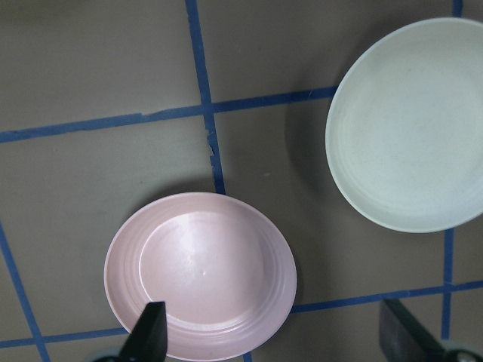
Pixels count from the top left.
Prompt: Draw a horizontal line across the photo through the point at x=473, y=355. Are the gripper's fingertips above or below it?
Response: above

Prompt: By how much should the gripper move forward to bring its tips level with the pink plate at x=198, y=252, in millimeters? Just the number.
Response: 205

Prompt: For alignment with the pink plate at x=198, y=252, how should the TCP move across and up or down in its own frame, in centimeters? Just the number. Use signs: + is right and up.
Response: (-6, -4)

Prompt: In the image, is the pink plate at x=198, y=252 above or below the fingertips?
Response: above

